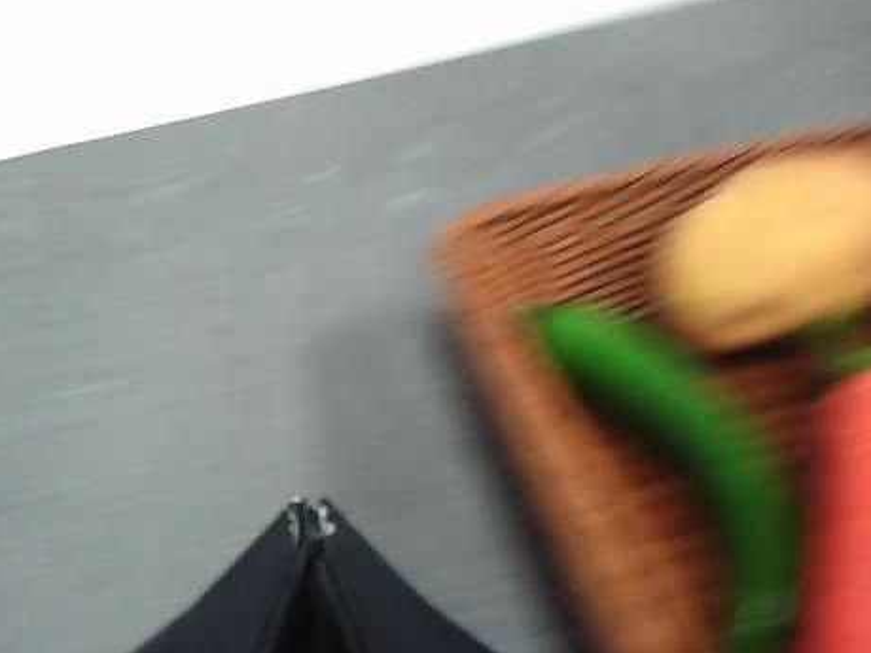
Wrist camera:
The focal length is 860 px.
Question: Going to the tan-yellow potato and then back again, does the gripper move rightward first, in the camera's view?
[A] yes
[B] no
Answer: [A] yes

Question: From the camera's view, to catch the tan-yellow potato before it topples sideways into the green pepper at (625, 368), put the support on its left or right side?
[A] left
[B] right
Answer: [A] left

